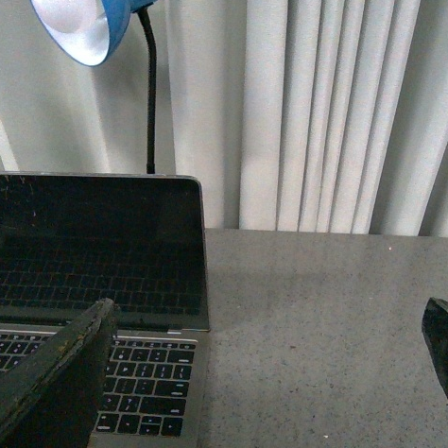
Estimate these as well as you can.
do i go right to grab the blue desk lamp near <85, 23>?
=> No
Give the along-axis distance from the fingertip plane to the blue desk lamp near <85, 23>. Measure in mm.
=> 330 mm in the pointing direction.
